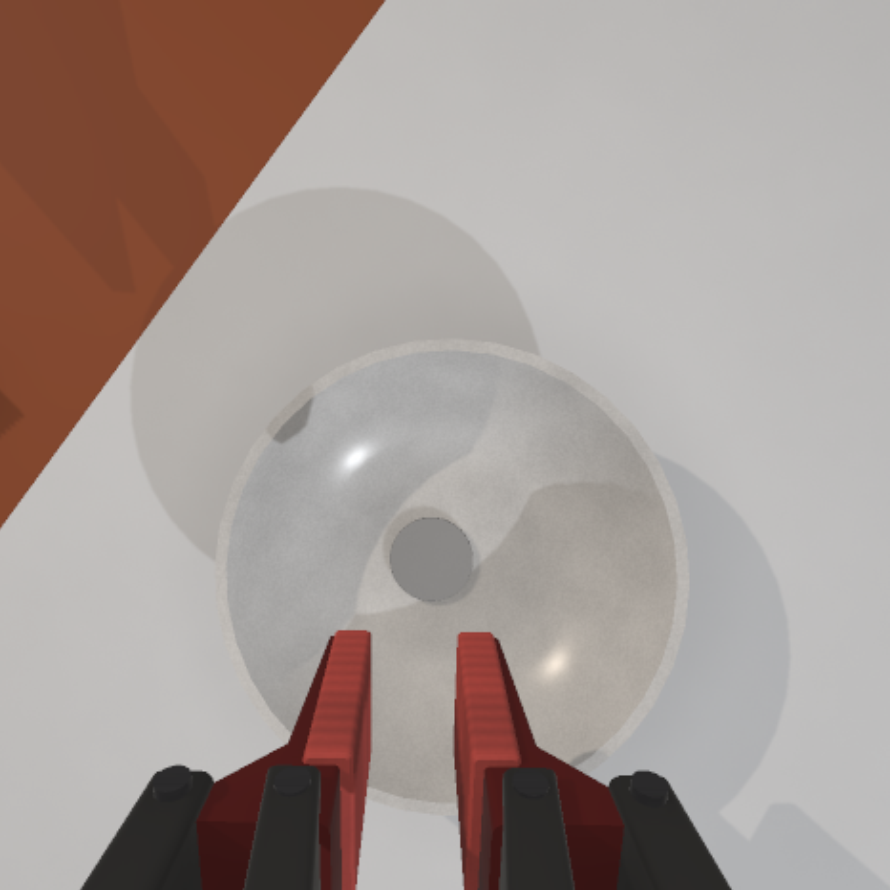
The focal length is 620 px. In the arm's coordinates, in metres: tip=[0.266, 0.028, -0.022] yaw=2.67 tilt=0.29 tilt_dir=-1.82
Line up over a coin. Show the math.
Coin: at (430, 558)
Going straight down, the gripper lands at: (428, 619)
Gap right in the image ~ 0.001 m
Gap up in the image ~ 0.017 m
Image right, in the arm's axes = (cos(yaw), sin(yaw)) = (cos(2.67), sin(2.67)) = (-0.891, 0.454)
Image up, in the arm's axes = (-sin(yaw), cos(yaw)) = (-0.454, -0.891)
Move = gap right * image right + gap up * image up = 0.001 * (-0.891, 0.454) + 0.017 * (-0.454, -0.891) = (-0.009, -0.015) m
Goal = tip + move = (0.266, 0.028) + (-0.009, -0.015) = (0.257, 0.013) m
Distance to move = sqrt((-0.009)**2 + (-0.015)**2) = 0.017 m
Lined up already (within 0.02 m)? 0.017 < 0.02, so yes
